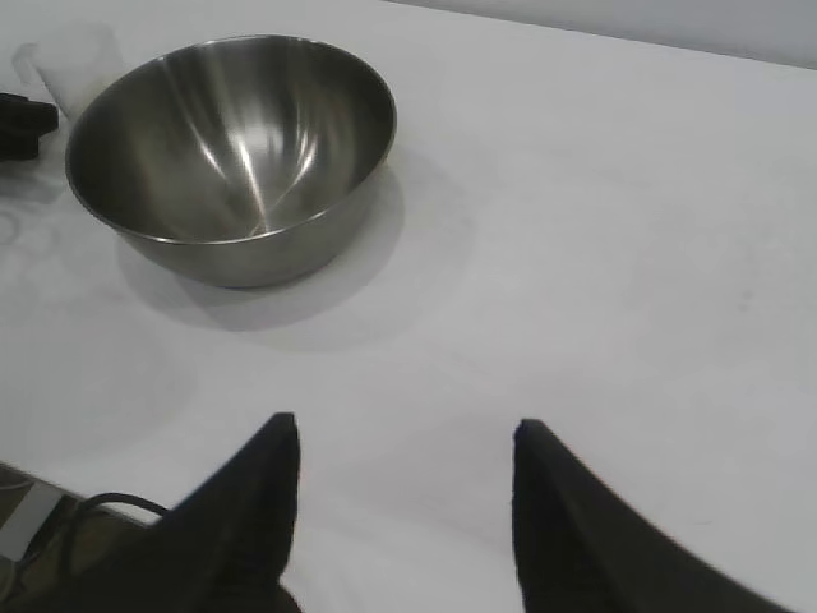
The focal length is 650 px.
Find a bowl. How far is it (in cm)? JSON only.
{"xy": [225, 156], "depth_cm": 38.3}
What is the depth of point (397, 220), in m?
0.362
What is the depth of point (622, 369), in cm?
29.9
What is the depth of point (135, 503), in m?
0.260
